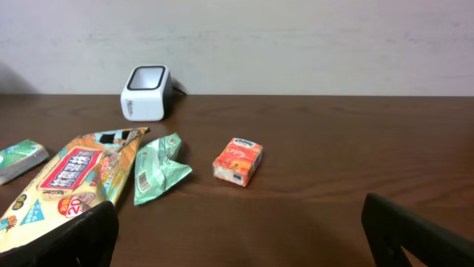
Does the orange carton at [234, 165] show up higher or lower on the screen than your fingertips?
higher
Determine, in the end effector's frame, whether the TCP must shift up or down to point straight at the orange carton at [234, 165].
down
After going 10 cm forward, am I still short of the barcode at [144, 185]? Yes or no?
yes
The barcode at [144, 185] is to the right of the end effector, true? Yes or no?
no
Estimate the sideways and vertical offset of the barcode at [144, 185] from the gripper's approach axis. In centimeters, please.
left 11.8 cm and down 11.9 cm
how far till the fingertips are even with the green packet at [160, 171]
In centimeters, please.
19.0 cm
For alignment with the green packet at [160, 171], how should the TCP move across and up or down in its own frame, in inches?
left 3.9 in and down 4.1 in
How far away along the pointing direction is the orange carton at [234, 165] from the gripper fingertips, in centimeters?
20.7 cm
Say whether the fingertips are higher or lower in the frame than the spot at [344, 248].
higher
